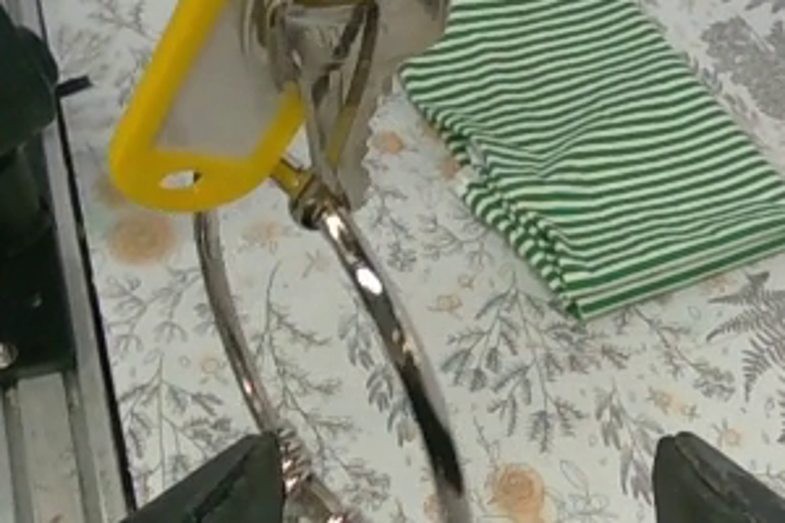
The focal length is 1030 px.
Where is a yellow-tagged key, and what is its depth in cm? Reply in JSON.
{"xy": [208, 129], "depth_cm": 12.1}
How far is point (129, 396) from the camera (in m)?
0.518
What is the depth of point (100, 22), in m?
0.678
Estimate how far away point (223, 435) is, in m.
0.512
